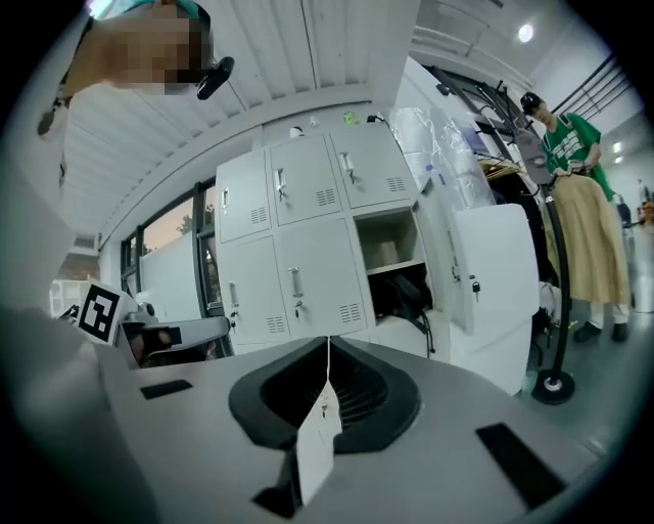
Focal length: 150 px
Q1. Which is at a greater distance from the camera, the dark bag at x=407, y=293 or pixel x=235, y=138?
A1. Pixel x=235, y=138

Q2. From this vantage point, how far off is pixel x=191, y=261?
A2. 1379 mm

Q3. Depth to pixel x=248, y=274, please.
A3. 573 mm

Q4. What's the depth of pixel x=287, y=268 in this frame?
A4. 559 mm

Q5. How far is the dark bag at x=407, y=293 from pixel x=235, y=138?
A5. 1890 mm

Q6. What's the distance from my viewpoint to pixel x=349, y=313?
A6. 525 mm

